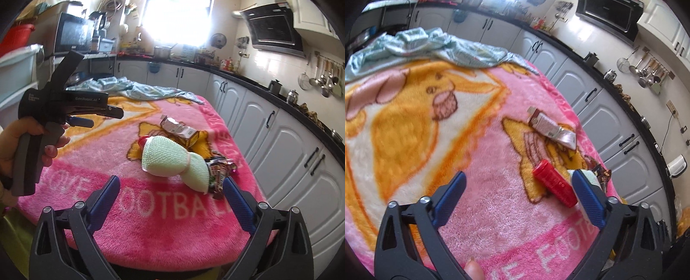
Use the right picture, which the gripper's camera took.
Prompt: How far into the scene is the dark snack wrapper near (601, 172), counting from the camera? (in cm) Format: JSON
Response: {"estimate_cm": 25.6}

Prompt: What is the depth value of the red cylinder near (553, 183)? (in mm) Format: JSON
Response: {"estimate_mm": 188}

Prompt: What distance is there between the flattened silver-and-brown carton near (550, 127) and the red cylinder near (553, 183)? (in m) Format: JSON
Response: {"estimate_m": 0.123}

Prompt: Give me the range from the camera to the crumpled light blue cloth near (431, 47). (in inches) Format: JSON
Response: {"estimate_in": 9.9}

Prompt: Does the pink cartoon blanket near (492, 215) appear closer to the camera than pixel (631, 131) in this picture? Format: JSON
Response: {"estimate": true}

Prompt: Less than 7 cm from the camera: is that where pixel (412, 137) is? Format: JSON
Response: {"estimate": false}

